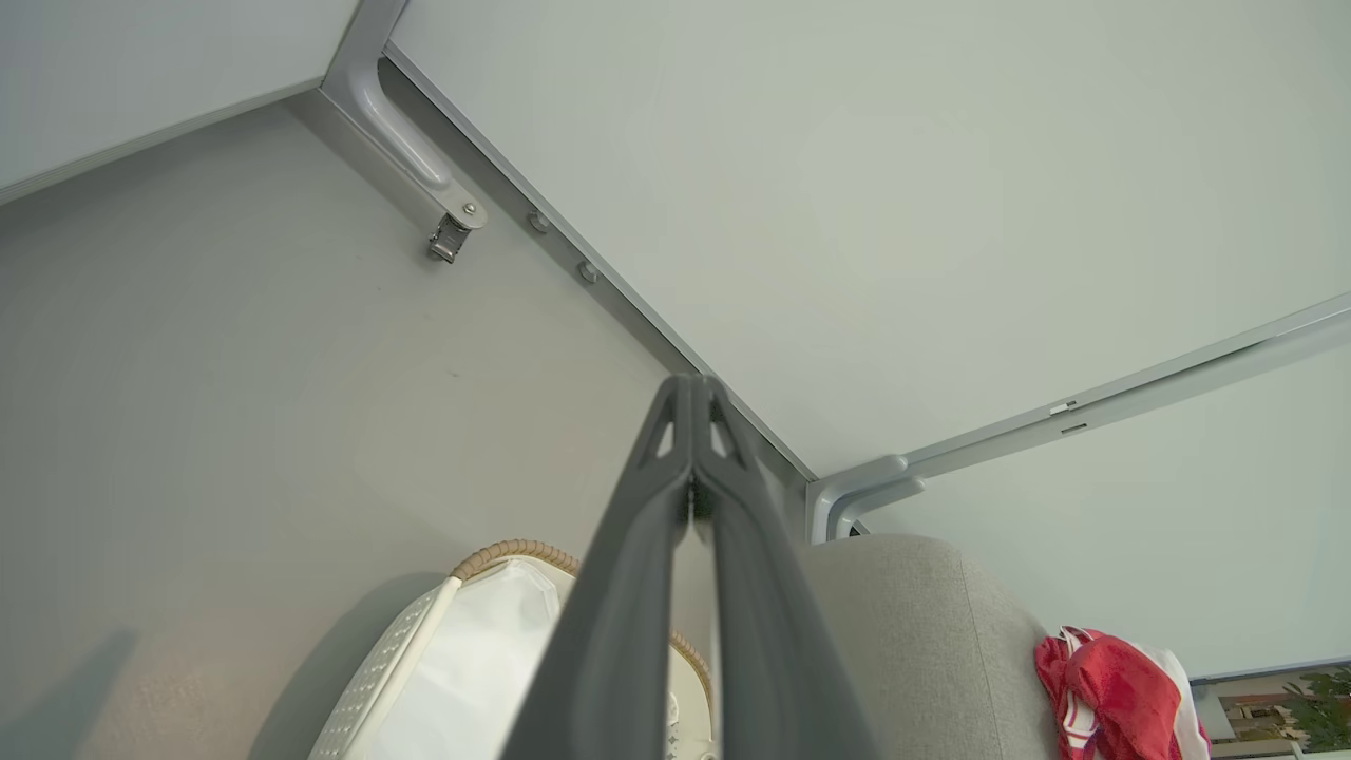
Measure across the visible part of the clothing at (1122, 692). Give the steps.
Actual size ≈ 12.7 cm
Edges: (1046, 692), (1191, 692)
Size in the image = 1191 − 1046 = 145 px
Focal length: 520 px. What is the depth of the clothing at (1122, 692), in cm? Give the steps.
Depth = focal length × actual size / size in the image = 520 × 12.7 / 145 = 45.5 cm
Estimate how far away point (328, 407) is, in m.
0.425
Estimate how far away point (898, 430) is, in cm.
82.4
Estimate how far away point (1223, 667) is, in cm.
102.1
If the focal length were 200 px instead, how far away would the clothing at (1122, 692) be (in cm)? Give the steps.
Depth = focal length × actual size / size in the image = 200 × 12.7 / 145 = 17.5 cm
